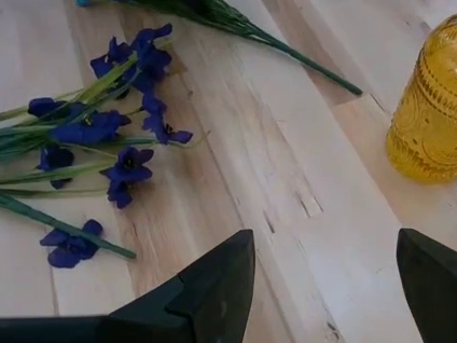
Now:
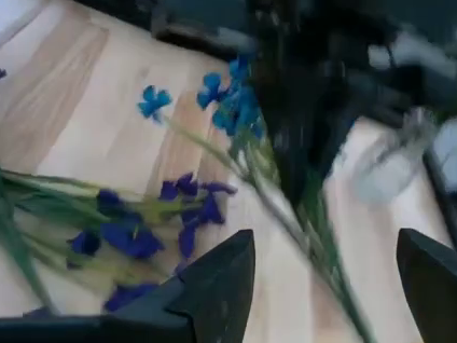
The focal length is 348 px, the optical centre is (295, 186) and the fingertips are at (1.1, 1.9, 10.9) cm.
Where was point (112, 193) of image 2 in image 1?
[43, 100]
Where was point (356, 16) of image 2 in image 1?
out of view
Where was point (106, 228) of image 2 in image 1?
[56, 132]
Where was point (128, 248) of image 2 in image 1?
[86, 136]
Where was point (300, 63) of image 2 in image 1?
out of view
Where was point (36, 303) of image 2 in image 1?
[46, 228]
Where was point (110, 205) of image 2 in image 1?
[50, 112]
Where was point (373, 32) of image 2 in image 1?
out of view
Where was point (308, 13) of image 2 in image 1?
out of view
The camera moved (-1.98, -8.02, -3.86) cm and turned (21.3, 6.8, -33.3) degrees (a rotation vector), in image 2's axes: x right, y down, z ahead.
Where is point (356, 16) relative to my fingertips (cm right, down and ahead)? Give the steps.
In image 1: out of view, so can't triangulate
Depth ≈ 16.9 cm
Right of the camera = (x − centre x) × depth ÷ focal length = (356 − 295) × 16.9 ÷ 348 = 3.0 cm
Down from the camera = (y − centre y) × depth ÷ focal length = (16 − 186) × 16.9 ÷ 348 = -8.3 cm
Offset = (right, down, depth) − fingertips = (3.0, -8.3, 16.9) − (1.1, 1.9, 10.9) = (1.9, -10.2, 6.0) cm
Between the fingers? no
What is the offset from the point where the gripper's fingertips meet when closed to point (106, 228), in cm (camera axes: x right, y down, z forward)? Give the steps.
In image 1: (56, 132)
Lens distortion: small
With the camera's turn undone = (56, 132) rotated by (-21.3, -6.8, 33.3) degrees = (45, 118)
Disparity in y = 118 − 228 = -110 px
Pixels from centre = 118 − 186 = -68 px
Depth = (focal length × move down − pixels from centre × move ahead) ÷ disparity = (348 × (-8.02) − (-68) × (-3.86)) ÷ (-110) = (-2790.96 − 262.48) ÷ (-110) = -3053.44 ÷ (-110) = 27.8 cm
Right of the camera ≈ -15.3 cm
Down from the camera ≈ 3.4 cm
Offset = (right, down, depth) − fingertips = (-15.3, 3.4, 27.8) − (1.1, 1.9, 10.9) = (-16.4, 1.5, 16.9) cm
Between the fingers? no
